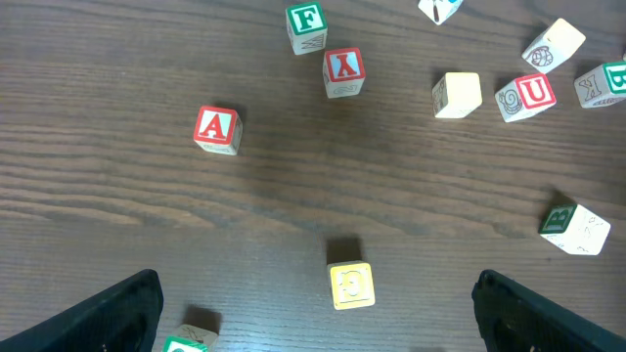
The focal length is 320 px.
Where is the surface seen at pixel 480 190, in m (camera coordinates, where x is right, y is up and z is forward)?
(0.148, -0.012, 0.282)

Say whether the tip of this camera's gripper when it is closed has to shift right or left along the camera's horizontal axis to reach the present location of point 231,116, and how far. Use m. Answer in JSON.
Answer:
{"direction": "left", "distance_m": 0.066}

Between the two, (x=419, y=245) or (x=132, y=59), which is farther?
(x=132, y=59)

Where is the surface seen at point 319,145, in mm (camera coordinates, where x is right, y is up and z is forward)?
(4, 28, 283)

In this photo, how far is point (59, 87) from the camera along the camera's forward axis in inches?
11.07

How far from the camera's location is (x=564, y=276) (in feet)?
0.888

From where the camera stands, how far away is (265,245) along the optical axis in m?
0.263

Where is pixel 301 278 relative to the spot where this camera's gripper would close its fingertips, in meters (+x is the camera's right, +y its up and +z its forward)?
(-0.010, -0.050, 0.164)

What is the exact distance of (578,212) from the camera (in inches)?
9.88

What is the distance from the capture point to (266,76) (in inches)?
11.55

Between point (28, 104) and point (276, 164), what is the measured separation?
0.737ft

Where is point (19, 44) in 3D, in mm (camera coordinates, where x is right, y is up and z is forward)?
(-270, 120, 287)

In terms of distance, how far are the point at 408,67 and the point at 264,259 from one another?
220 millimetres

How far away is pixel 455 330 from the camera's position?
25.8 cm

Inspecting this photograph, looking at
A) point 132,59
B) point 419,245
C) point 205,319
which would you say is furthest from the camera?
point 132,59

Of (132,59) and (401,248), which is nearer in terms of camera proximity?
(401,248)

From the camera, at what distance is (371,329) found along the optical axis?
254 mm

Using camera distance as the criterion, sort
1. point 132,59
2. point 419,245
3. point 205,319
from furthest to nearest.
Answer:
point 132,59 > point 419,245 > point 205,319

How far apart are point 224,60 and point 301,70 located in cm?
7.2

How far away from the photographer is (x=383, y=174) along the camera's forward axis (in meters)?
0.280

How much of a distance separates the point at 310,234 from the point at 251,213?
52mm

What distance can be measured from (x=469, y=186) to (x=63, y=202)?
1.142 feet

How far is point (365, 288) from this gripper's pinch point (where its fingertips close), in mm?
149

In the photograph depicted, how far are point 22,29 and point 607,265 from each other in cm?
56.7

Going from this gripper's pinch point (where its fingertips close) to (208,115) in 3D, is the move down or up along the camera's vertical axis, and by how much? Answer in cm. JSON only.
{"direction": "up", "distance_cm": 8.2}

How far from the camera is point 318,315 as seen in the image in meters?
0.254

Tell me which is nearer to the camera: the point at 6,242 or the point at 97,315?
the point at 97,315
